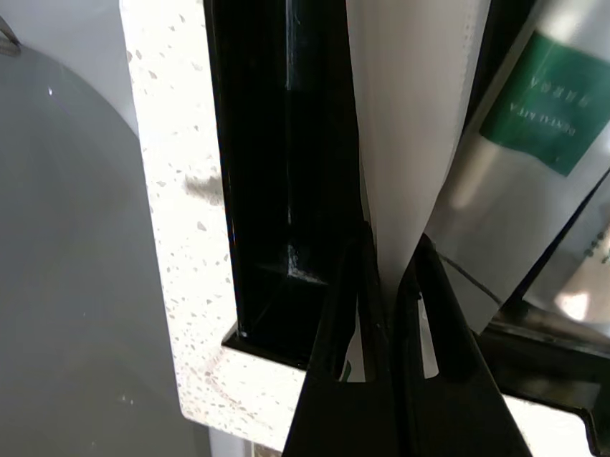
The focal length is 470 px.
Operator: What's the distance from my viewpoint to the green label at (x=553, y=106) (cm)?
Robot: 11.7 cm.
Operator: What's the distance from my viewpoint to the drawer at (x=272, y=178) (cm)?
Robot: 15.8 cm.
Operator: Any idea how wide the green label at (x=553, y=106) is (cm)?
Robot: 2.7 cm.
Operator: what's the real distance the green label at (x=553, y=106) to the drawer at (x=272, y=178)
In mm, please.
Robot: 88 mm.
